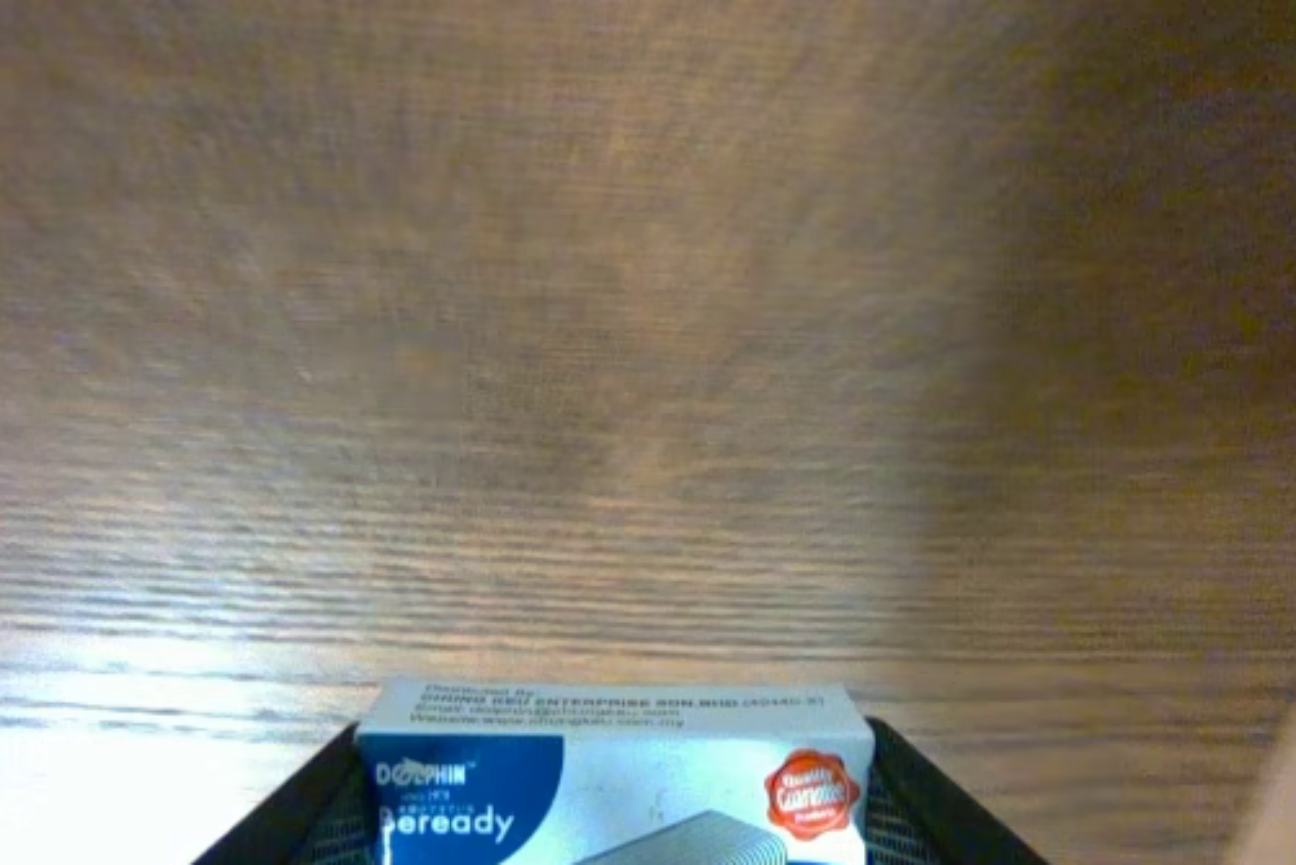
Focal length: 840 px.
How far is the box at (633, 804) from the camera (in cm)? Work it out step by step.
Real size ≈ 4.8 cm
Opposite edges: (375, 804), (863, 804)
Apparent size = 863 - 375 = 488 px
Distance from the camera = focal length * real size / apparent size = 840 * 4.8 / 488 = 8.3 cm
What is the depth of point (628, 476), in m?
0.134
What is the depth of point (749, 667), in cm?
14.1
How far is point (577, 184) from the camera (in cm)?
12.3
